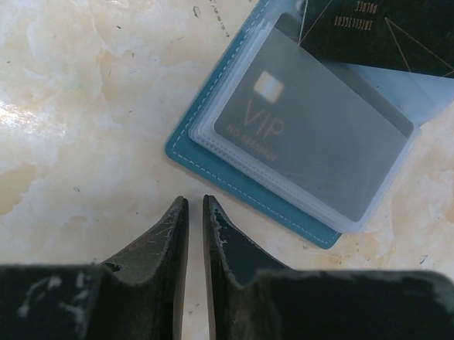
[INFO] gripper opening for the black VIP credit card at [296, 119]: 51 mm
